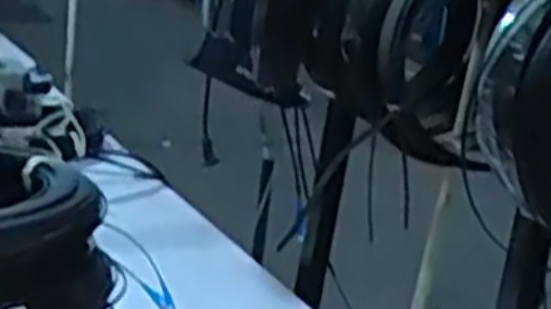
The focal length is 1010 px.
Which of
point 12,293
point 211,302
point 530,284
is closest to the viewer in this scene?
point 12,293

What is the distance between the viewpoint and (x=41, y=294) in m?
0.970

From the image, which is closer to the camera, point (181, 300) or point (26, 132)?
point (181, 300)

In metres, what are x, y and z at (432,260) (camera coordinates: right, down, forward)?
(0.209, 0.142, 1.347)

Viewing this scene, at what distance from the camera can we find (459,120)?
1.345 meters

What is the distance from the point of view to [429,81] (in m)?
1.395

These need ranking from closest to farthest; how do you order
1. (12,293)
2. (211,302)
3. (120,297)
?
(12,293) → (120,297) → (211,302)

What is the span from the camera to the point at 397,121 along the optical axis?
1200 mm

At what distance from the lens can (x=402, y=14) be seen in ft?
3.875

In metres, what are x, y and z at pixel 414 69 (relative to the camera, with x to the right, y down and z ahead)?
(0.196, -0.120, 1.421)

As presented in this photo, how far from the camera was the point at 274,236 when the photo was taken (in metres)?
2.873

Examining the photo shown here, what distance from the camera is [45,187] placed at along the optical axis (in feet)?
3.571

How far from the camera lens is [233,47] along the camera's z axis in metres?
1.853

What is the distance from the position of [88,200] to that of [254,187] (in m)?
1.789

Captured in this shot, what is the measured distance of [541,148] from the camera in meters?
1.006

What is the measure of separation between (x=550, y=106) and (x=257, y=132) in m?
1.987

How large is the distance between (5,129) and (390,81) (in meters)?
1.001

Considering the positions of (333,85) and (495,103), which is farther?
(333,85)

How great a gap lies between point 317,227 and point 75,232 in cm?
66.3

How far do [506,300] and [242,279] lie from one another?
542mm

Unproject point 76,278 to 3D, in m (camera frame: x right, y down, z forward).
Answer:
(-0.198, 0.124, 1.022)

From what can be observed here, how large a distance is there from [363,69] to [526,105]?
1.061 ft
